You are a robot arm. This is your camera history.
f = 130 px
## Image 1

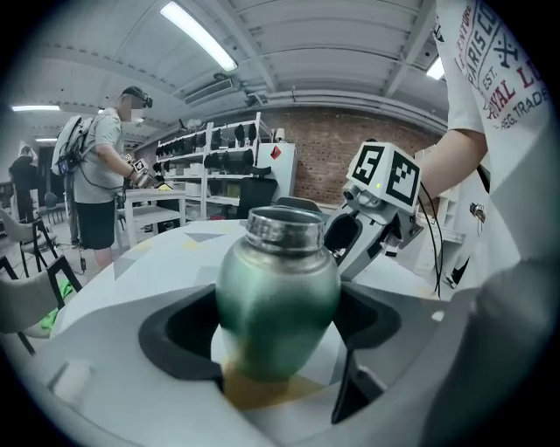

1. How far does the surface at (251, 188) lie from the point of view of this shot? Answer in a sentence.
Seen from the camera, the surface at (251, 188) lies at a depth of 1.73 m.
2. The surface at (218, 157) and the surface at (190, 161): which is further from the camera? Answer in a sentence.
Between the surface at (218, 157) and the surface at (190, 161), the more distant from the lens is the surface at (190, 161).
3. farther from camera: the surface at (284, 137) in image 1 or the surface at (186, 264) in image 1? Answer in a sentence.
Seen from the camera, of the surface at (284, 137) in image 1 and the surface at (186, 264) in image 1 the further one is the surface at (284, 137) in image 1.
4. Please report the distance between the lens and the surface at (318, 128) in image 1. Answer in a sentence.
Seen from the camera, the surface at (318, 128) in image 1 lies at a depth of 2.00 m.
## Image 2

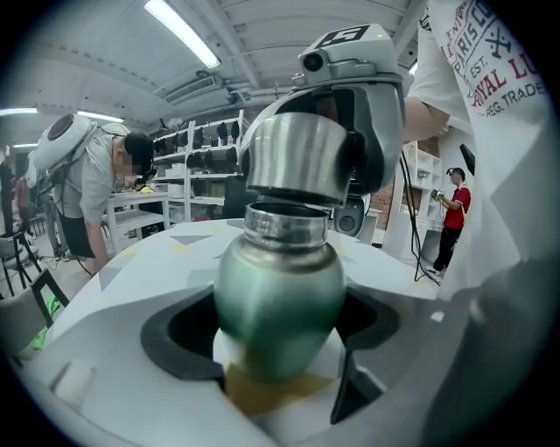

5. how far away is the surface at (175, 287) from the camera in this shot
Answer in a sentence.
The camera's distance to the surface at (175, 287) comes out to 0.14 m.
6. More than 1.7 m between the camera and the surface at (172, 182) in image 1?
Yes
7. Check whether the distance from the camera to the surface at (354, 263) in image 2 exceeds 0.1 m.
Yes
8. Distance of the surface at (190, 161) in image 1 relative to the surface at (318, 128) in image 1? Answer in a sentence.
From the surface at (318, 128) in image 1 to the surface at (190, 161) in image 1 it is 2.66 m.
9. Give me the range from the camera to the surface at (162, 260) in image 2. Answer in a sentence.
The surface at (162, 260) in image 2 lies at roughly 0.19 m from the camera.
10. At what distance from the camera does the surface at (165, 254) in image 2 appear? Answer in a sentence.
The distance from the camera to the surface at (165, 254) in image 2 is 0.21 m.
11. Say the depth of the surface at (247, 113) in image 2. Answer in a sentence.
The surface at (247, 113) in image 2 has a depth from the camera of 2.16 m.
